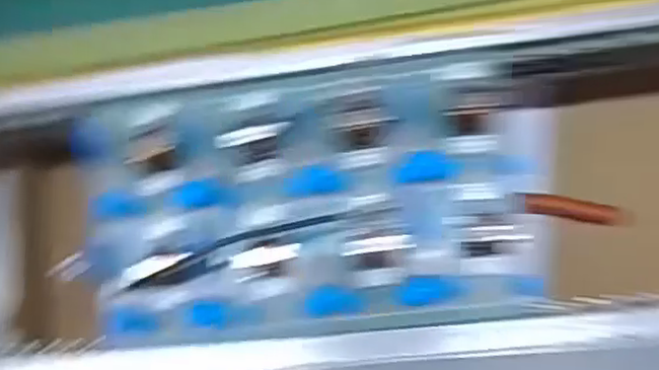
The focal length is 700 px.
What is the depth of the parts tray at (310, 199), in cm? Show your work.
Opposite edges: (89, 218), (529, 178)
Actual size ≈ 16.7 cm
Size in pixels = √((529 − 89)² + (218 − 178)²) = 442 px
Depth = focal length × actual size ÷ size in pixels = 700 × 16.7 ÷ 442 = 26.4 cm
